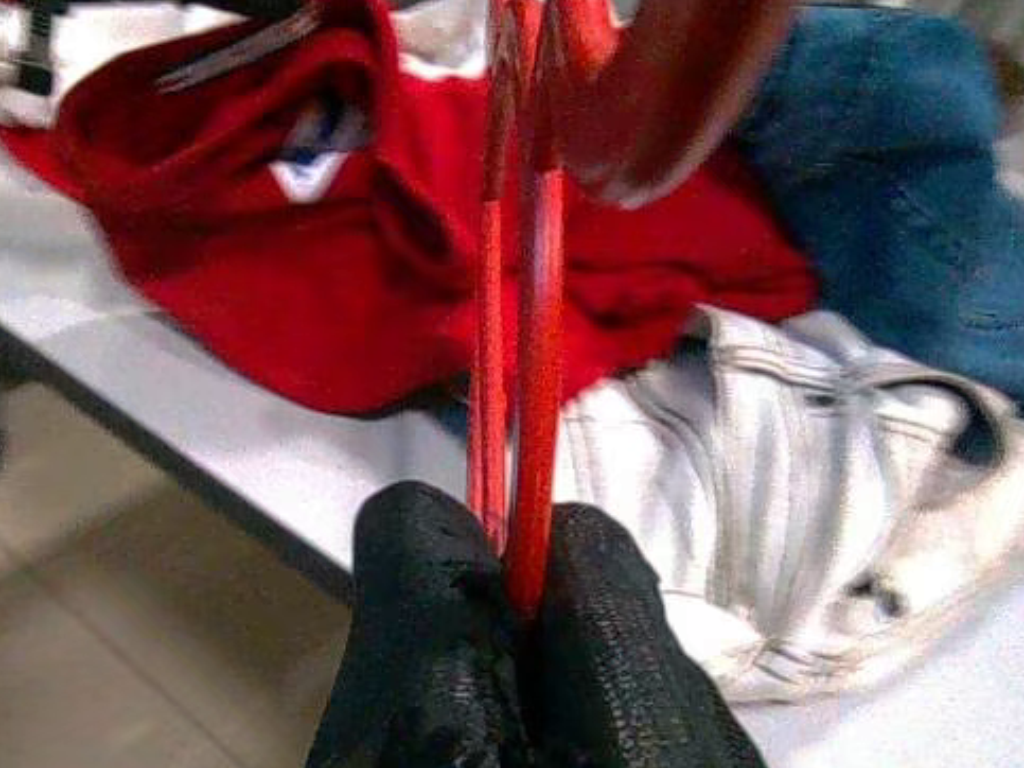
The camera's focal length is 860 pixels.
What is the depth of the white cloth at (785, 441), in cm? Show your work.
Physical size ≈ 13.7 cm
Opposite edges: (690, 332), (946, 626)
Size in the image = sqrt((946 - 690)^2 + (626 - 332)^2) = 390 px
Distance = focal length * physical size / size in the image = 860 * 13.7 / 390 = 30.2 cm
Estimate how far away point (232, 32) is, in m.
0.31
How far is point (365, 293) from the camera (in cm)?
32.1
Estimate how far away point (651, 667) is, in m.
0.07
